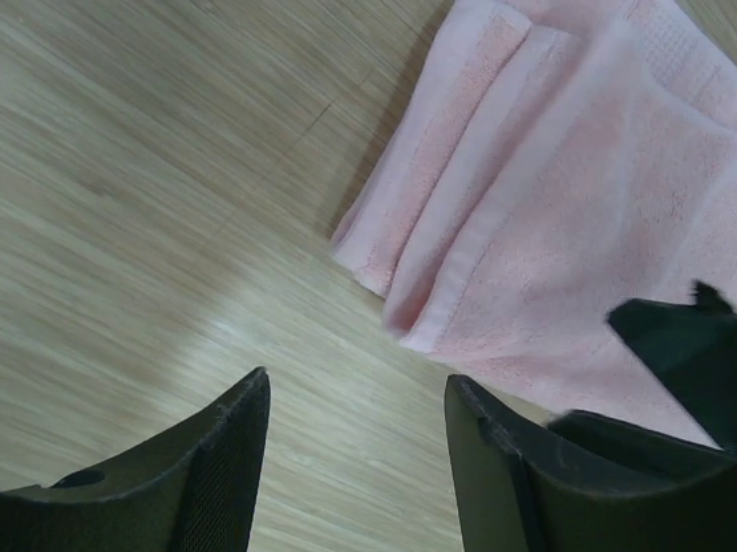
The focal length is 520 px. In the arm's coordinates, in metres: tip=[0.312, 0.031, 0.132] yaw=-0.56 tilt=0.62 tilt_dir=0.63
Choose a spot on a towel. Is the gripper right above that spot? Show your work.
Towel: at (582, 161)
Spot straight below the gripper: (301, 285)
Offset right in the picture ≈ 0.142 m
Offset up in the picture ≈ 0.061 m
Picture right, in the arm's axes = (cos(yaw), sin(yaw)) = (cos(-0.56), sin(-0.56)) = (0.847, -0.531)
Picture up, in the arm's axes = (-sin(yaw), cos(yaw)) = (0.531, 0.847)
Move = offset right * picture right + offset up * picture up = 0.142 * (0.847, -0.531) + 0.061 * (0.531, 0.847) = (0.153, -0.024) m
Goal = tip + move = (0.312, 0.031) + (0.153, -0.024) = (0.465, 0.007) m
Length of the move = sqrt(0.153^2 + (-0.024)^2) = 0.155 m
Lined up (within 0.02 m)? 0.155 >= 0.02, so no
